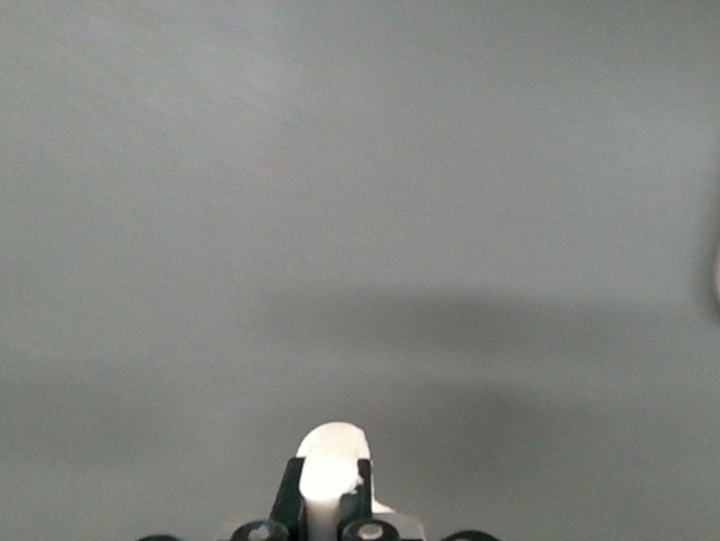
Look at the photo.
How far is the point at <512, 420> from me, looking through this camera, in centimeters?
33.4 cm
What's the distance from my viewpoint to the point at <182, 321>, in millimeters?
315 mm
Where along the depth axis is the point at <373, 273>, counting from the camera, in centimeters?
31.6 cm
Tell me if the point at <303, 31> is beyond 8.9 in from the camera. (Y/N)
Y
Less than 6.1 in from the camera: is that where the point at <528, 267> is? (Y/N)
N
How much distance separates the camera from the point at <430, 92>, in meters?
0.303 m
